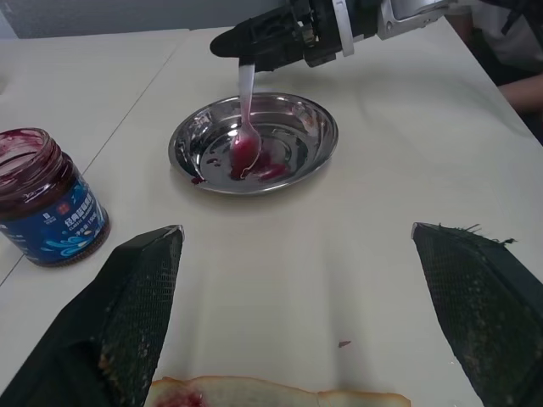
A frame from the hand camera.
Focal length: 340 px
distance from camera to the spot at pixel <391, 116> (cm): 31.8
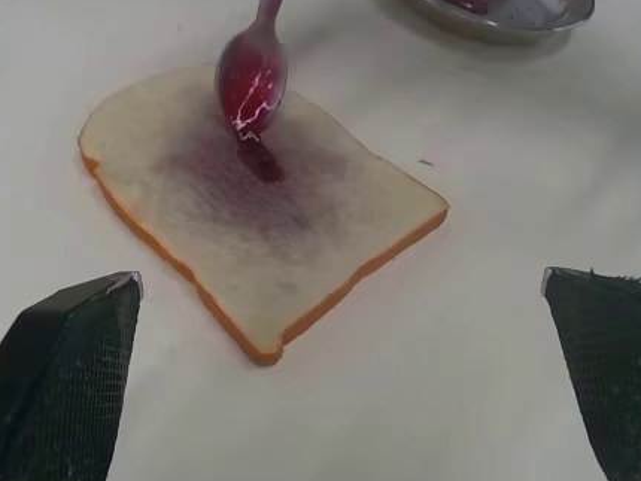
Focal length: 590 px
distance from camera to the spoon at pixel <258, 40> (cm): 22.0
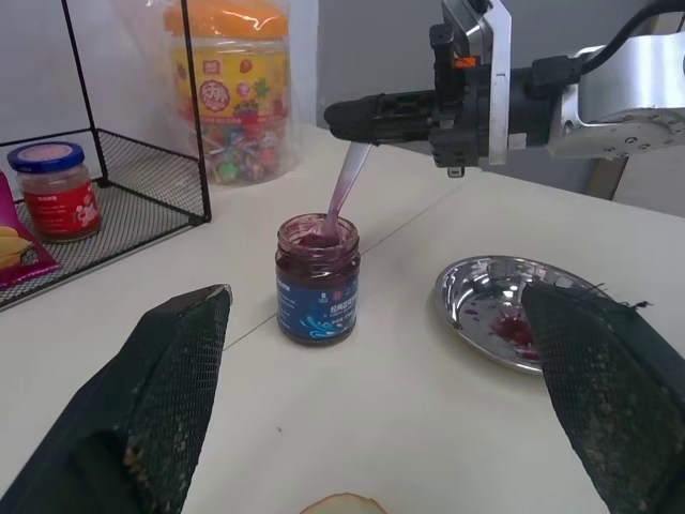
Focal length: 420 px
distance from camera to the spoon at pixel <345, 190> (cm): 28.0
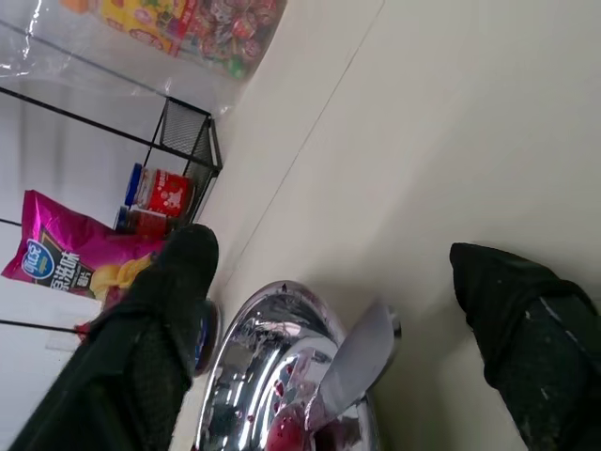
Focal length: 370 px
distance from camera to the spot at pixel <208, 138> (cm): 51.7
